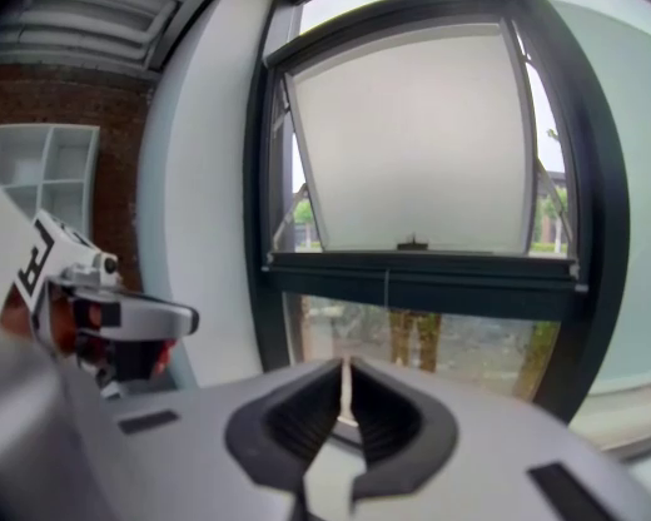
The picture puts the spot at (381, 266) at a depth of 40 centimetres.
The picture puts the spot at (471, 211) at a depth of 51 centimetres.
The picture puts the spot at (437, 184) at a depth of 54 centimetres.
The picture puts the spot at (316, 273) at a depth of 50 centimetres.
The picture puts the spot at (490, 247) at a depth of 49 centimetres.
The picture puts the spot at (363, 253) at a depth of 42 centimetres.
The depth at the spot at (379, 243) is 73 centimetres.
